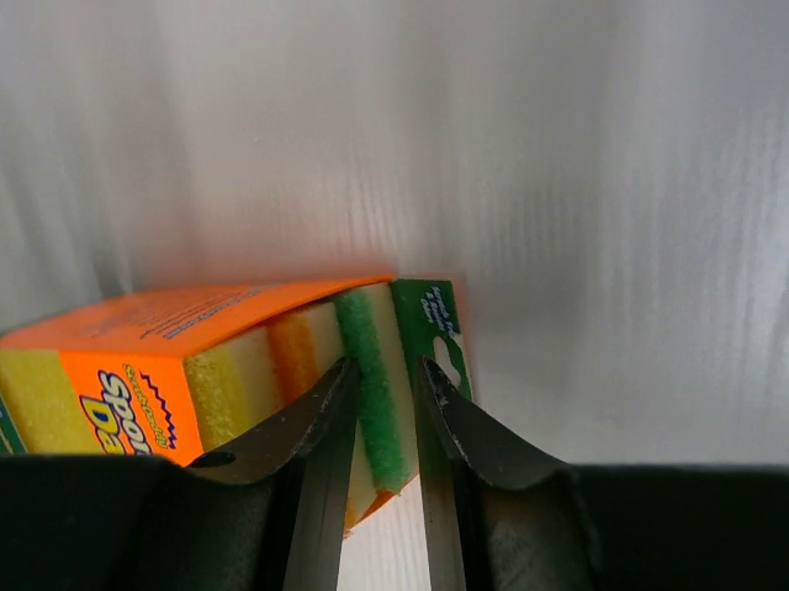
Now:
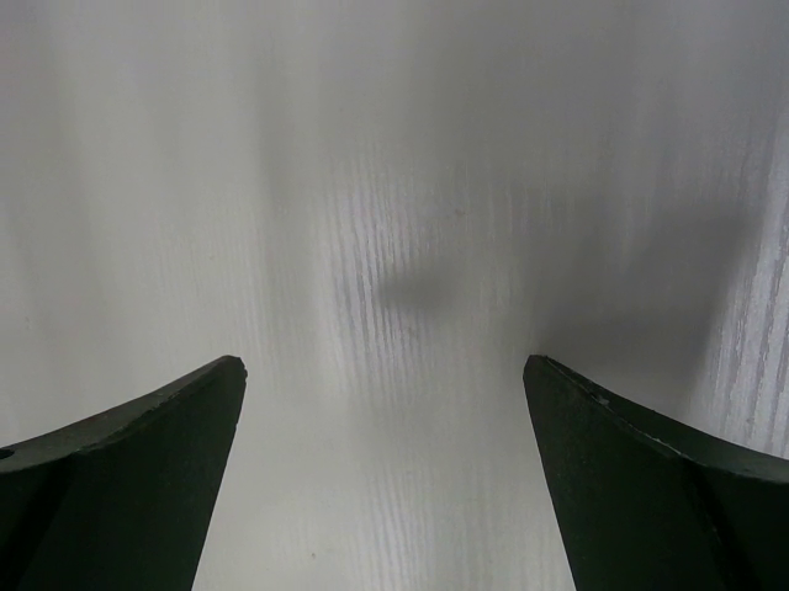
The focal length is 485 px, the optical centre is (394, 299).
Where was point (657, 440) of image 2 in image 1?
on the gripper
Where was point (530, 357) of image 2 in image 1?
moved
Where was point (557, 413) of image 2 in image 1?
on the gripper
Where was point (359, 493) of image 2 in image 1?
hidden
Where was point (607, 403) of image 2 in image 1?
on the gripper
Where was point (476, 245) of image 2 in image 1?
[630, 71]
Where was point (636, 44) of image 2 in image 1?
out of view
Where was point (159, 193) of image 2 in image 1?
[190, 77]
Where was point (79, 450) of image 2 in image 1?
on the gripper
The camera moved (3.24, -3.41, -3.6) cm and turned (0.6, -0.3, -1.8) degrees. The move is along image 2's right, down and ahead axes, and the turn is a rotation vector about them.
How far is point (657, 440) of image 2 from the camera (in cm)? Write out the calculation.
In image 1: it moves with the camera, so can't triangulate
Depth by eye ≈ 8.2 cm
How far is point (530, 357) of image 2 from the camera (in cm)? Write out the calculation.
In image 1: it moved, so can't triangulate
Depth by eye ≈ 14.9 cm
